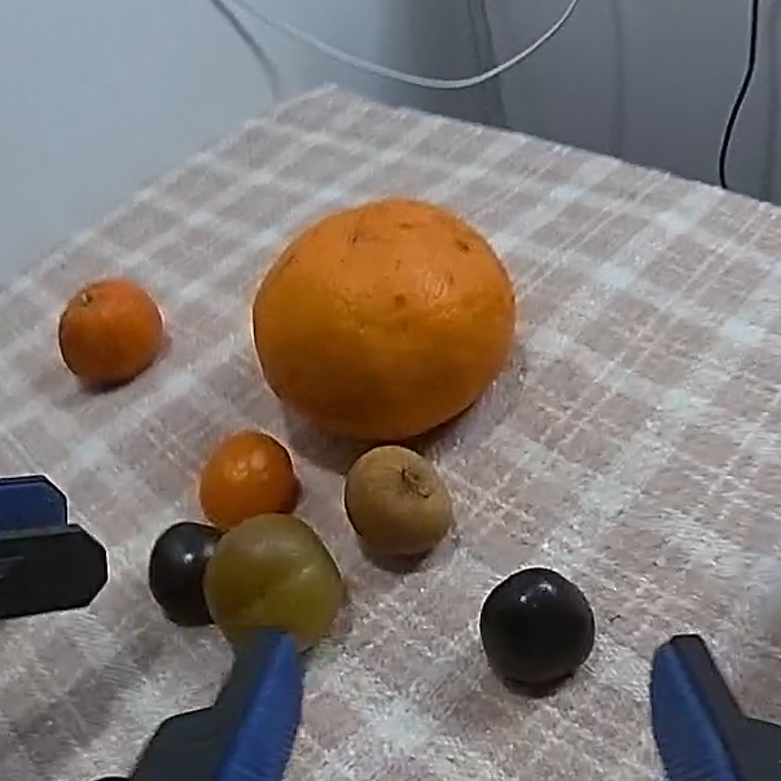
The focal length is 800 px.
**Question:** After applying np.flipud to the image, which would appear lower, the brown fruit at (400, 508) or the orange at (386, 303)?
**Answer:** the orange

**Question:** Which would be less likely to stick out past the edges of a small coaster if placed on it, the orange at (386, 303) or the brown fruit at (400, 508)?
**Answer:** the brown fruit

**Question:** Is the arm more likely to bump nearby things while moving the orange at (386, 303) than while moving the brown fruit at (400, 508)?
**Answer:** yes

